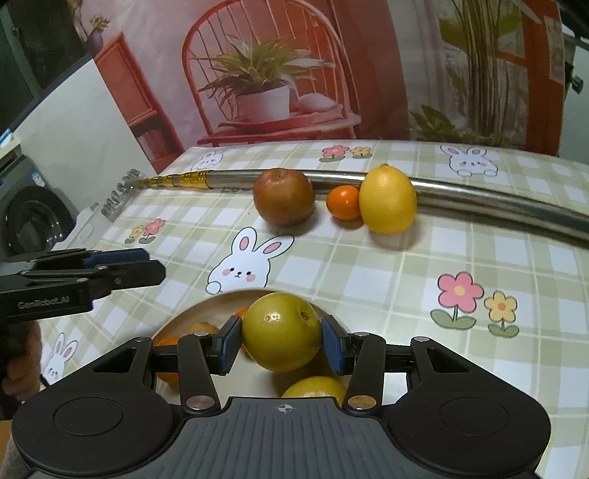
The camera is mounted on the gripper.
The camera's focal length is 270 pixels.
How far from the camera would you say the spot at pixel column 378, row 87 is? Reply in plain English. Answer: 19.2 inches, roughly.
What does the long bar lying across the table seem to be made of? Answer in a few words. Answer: Shiny metal
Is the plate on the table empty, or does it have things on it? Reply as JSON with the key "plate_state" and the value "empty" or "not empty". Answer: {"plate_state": "not empty"}
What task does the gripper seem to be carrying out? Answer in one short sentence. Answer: It is picking up or placing a round fruit over a plate.
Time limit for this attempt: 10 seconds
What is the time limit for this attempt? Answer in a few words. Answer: 10 seconds
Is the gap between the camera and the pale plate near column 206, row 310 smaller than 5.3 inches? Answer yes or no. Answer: No.
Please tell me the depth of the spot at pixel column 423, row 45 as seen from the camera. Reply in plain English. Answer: It's roughly 14.5 inches from the lens.
